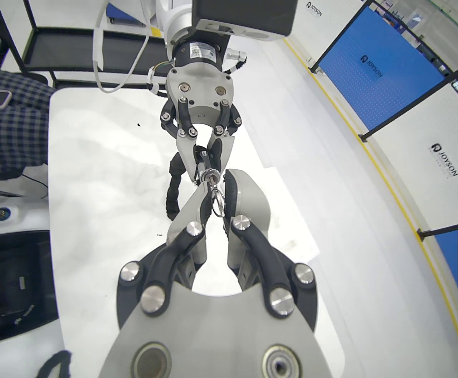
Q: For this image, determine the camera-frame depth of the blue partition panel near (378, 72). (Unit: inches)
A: approx. 88.3 inches
